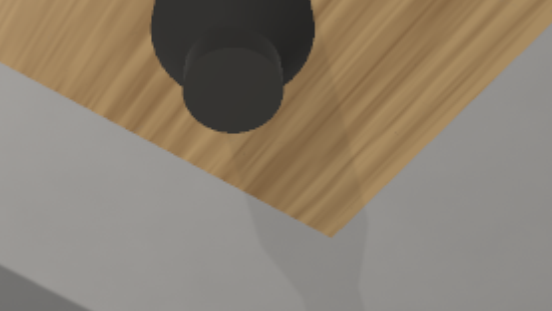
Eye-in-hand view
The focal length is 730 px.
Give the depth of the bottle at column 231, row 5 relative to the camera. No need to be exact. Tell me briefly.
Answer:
The z-distance from the camera to the bottle at column 231, row 5 is 22 centimetres.
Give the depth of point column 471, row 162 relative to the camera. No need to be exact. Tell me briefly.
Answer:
The z-distance from the camera to point column 471, row 162 is 39 centimetres.
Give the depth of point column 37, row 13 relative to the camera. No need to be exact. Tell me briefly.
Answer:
The z-distance from the camera to point column 37, row 13 is 33 centimetres.
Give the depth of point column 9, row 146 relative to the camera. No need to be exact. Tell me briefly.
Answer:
The z-distance from the camera to point column 9, row 146 is 37 centimetres.
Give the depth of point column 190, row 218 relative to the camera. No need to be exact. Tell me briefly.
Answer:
The z-distance from the camera to point column 190, row 218 is 41 centimetres.
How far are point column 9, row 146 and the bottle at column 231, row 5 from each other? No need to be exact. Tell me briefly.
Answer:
From point column 9, row 146 to the bottle at column 231, row 5 it is 20 centimetres.
